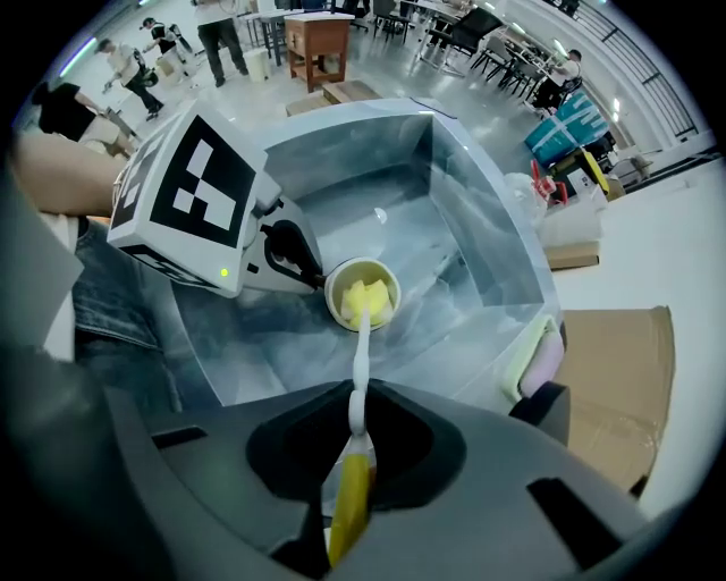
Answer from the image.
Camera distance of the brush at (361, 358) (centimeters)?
11.5 centimeters
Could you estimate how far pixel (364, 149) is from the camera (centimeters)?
21.7 centimeters
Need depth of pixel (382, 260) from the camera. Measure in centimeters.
28.4 centimeters
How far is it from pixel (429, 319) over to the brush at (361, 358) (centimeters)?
21.7 centimeters
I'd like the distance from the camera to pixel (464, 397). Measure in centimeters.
15.3 centimeters
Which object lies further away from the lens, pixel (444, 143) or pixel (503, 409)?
pixel (444, 143)
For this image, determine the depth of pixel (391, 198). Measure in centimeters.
28.9 centimeters
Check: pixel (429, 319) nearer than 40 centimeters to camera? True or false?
true
